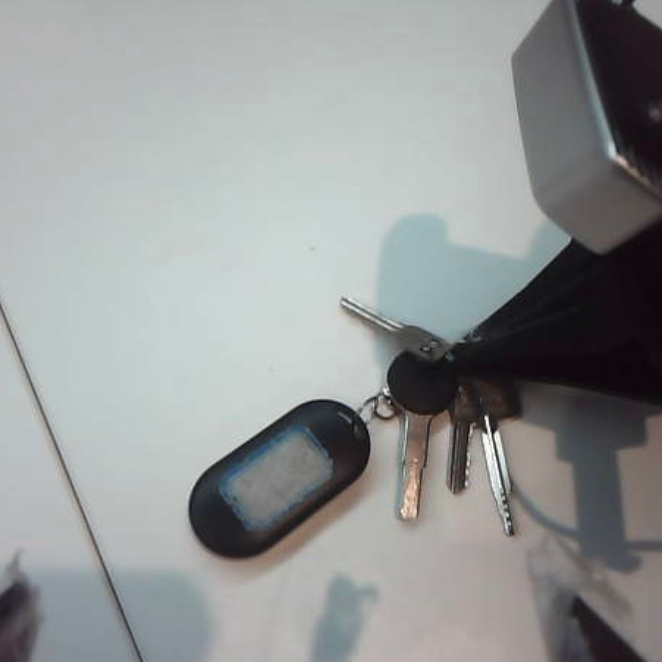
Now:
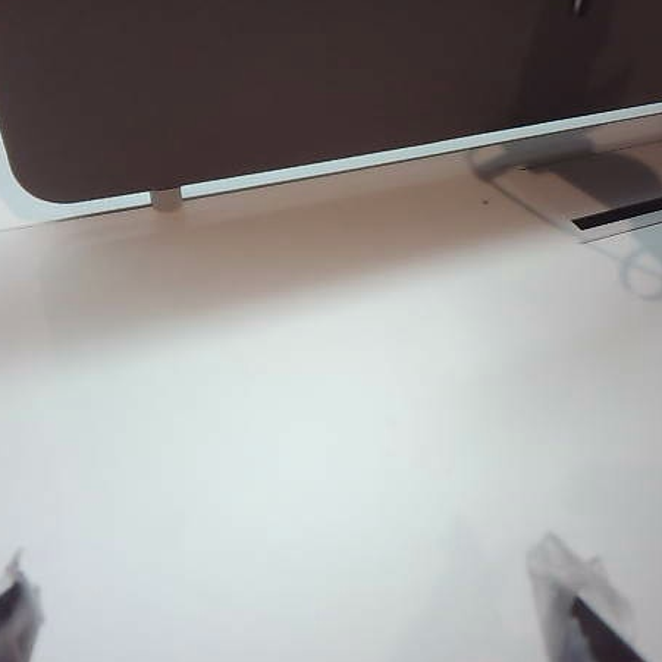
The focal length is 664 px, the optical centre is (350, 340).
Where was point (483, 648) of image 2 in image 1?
[480, 83]
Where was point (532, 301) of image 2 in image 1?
out of view
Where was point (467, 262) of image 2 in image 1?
out of view
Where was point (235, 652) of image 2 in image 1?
[238, 82]
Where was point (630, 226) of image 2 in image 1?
out of view
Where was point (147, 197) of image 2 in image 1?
out of view
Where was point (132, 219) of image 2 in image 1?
out of view
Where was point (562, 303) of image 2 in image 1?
out of view
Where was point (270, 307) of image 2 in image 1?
out of view
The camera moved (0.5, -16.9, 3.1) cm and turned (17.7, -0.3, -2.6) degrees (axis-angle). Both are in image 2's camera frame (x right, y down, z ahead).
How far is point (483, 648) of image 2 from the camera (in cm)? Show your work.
Same point in image 1: (480, 83)
Lens distortion: small
Corrected for the turn = (480, 83) rotated by (-17.7, 0.3, 2.6) degrees = (481, 305)
Disparity in y = 305 − 648 = -343 px
Pixels from centre = 305 − 340 = -35 px
Depth = (focal length × move down − pixels from centre × move ahead) / disparity = (664 × (-16.9) − (-35) × 3.1) / (-343) = (-11221.6 − (-108.5)) / (-343) = -11113.1 / (-343) = 32.4 cm
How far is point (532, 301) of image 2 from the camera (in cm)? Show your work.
Same point in image 1: out of view, so can't triangulate
Depth by eye ≈ 50.5 cm
